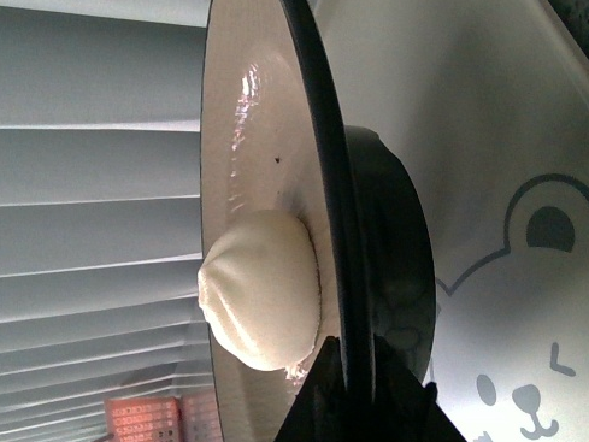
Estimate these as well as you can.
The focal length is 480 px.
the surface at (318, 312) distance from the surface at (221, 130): 0.11 metres
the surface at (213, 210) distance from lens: 0.26 metres
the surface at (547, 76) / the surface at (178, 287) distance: 0.67 metres
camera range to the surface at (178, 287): 0.74 metres
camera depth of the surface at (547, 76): 0.13 metres
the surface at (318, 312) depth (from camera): 0.17 metres
